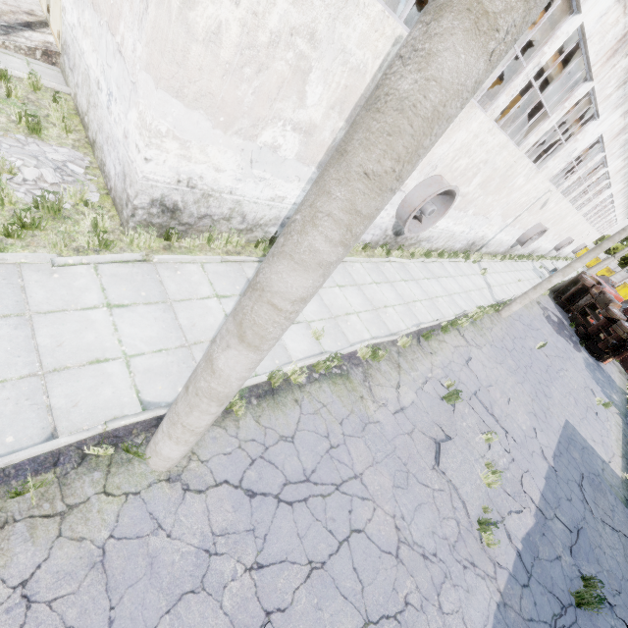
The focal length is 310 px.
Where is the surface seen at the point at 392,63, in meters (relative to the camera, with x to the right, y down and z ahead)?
(0.33, -1.03, 1.29)

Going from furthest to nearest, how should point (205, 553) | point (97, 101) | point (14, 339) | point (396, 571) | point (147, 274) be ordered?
point (97, 101)
point (147, 274)
point (396, 571)
point (14, 339)
point (205, 553)

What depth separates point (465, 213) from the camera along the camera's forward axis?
47.5 ft

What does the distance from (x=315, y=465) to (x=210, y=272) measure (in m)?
4.55

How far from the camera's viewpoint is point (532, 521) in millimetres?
7629

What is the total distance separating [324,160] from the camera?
7.38 m

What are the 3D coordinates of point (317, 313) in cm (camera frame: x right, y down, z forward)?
(9, -1, 818)

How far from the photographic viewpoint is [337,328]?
825cm

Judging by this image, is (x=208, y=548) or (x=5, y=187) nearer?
(x=208, y=548)

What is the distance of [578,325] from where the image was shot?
23734 mm

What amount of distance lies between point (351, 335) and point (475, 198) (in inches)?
383

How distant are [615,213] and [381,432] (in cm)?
5149

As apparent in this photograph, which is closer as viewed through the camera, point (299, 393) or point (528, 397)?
point (299, 393)

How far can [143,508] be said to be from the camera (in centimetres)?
394

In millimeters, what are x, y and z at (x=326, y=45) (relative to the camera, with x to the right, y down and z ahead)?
(206, -4507, 5273)

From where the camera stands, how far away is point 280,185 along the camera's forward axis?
24.1ft

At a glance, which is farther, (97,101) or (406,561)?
(97,101)

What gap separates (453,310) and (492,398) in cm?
411

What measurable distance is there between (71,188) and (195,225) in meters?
2.27

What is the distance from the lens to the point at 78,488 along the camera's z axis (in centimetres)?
373

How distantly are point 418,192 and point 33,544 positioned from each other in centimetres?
1137

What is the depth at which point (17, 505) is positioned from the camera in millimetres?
3389

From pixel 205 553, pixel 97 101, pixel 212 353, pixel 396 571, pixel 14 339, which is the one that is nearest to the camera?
pixel 212 353
